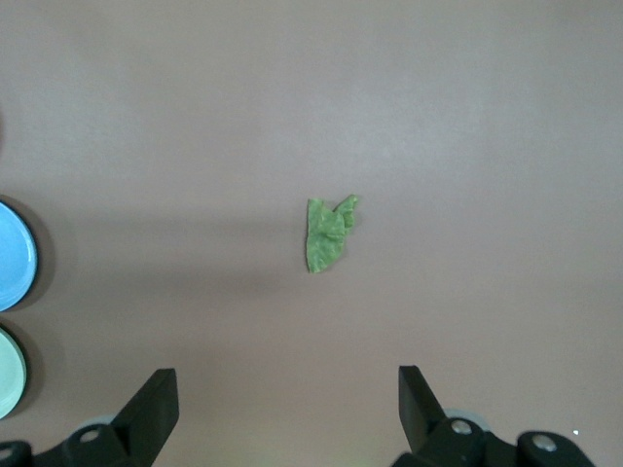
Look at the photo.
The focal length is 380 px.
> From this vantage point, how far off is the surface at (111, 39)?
55.8 cm.
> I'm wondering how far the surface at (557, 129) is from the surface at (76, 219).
76.8 cm.
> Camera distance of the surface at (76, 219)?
60.1 cm.
